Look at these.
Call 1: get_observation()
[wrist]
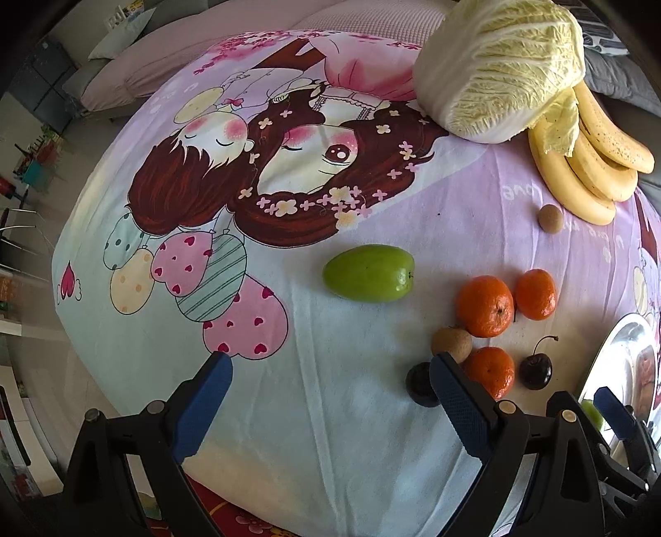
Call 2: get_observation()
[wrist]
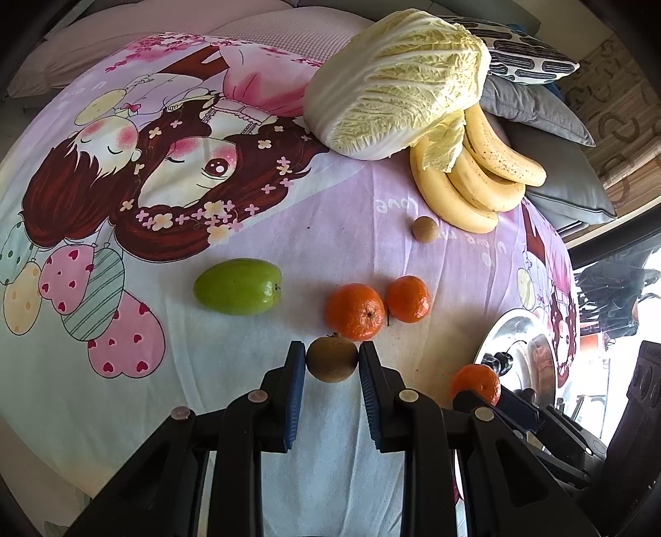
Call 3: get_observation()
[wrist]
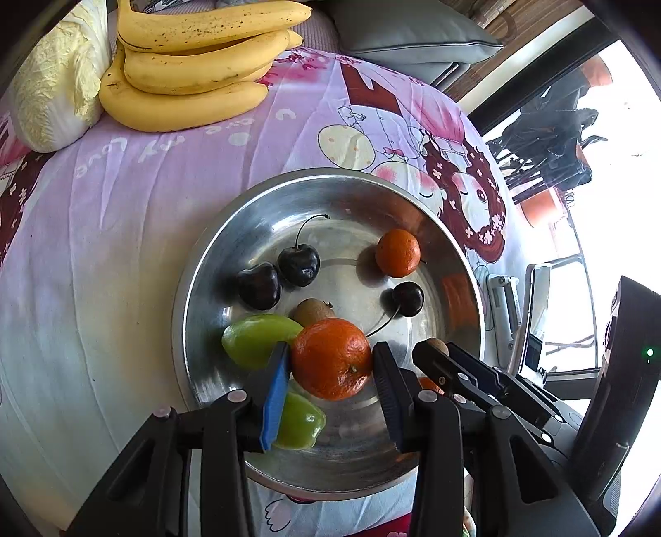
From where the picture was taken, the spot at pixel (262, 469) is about 0.114 m away.
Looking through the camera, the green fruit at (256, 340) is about 0.130 m away.
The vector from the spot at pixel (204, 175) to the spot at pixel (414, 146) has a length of 0.233 m.
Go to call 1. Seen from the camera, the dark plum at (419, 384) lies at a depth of 0.136 m.
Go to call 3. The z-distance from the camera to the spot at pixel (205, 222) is 0.158 m.
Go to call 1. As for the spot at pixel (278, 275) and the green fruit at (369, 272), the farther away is the spot at pixel (278, 275).
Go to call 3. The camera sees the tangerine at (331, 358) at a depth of 0.103 m.
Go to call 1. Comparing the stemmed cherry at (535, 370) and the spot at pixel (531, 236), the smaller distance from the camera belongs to the stemmed cherry at (535, 370).
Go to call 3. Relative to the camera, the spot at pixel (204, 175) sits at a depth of 0.163 m.
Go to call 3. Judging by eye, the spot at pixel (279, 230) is 0.173 m from the camera.
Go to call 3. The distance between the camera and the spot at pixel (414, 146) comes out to 0.259 m.
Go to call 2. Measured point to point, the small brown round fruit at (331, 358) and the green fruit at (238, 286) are 0.068 m apart.
